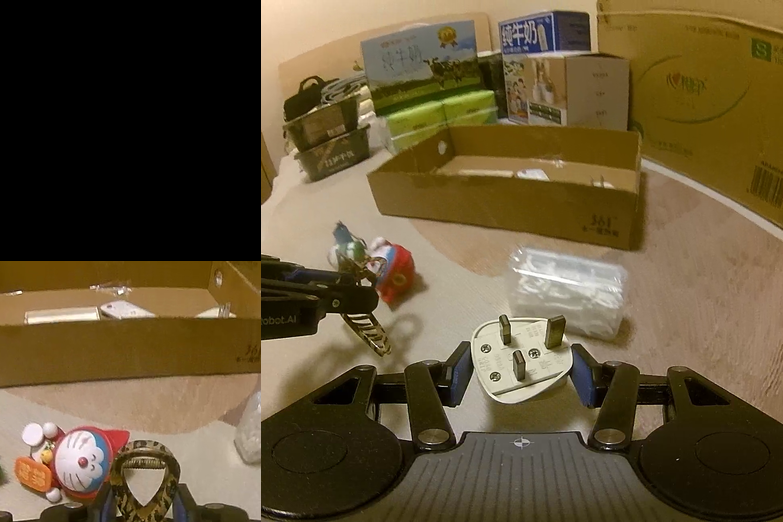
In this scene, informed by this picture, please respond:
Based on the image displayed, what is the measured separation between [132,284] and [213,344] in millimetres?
216

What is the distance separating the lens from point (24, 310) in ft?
1.391

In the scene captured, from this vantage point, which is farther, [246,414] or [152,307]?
[152,307]

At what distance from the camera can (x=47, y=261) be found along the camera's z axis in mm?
442

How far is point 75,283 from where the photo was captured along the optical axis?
0.469 meters

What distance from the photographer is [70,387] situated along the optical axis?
31.4 cm

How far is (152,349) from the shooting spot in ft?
1.013

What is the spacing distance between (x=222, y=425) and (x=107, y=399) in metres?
0.103

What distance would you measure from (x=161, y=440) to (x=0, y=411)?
140 millimetres

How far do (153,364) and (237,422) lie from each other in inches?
3.66

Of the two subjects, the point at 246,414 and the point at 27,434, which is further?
the point at 246,414

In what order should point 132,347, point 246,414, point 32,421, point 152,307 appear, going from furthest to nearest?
point 152,307
point 132,347
point 32,421
point 246,414

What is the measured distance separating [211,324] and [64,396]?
14.6cm

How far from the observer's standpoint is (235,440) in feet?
0.887

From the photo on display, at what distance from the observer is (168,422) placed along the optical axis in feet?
0.948

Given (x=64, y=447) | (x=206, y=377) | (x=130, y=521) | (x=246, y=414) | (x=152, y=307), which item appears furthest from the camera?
(x=152, y=307)

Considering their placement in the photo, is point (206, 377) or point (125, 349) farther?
point (206, 377)

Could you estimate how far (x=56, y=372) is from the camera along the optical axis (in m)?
0.309

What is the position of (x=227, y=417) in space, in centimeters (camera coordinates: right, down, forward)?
(8.6, 2.3, 29.8)

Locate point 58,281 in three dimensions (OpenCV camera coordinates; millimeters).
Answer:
(-102, -155, 463)

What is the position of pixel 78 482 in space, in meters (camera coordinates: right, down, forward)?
(-0.032, 0.055, 0.203)

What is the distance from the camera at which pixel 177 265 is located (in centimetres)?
47.4

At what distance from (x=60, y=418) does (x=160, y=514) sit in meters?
0.174
